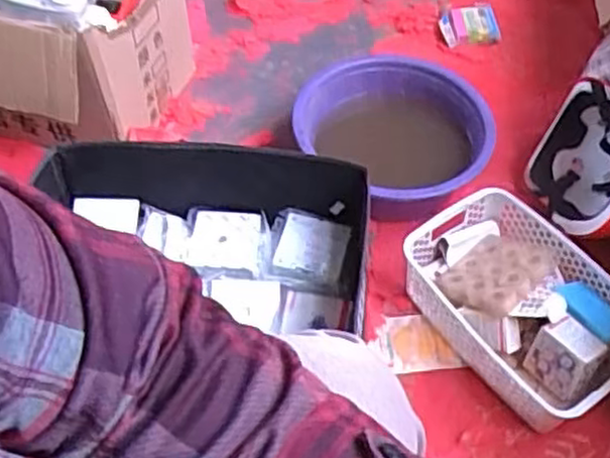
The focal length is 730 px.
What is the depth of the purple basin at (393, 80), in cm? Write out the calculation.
Opposite edges: (292, 131), (496, 131)
Actual span ≈ 31.4 cm
Span in the image = 496 − 292 = 204 px
Distance = focal length × actual span ÷ span in the image = 730 × 31.4 ÷ 204 = 112.4 cm
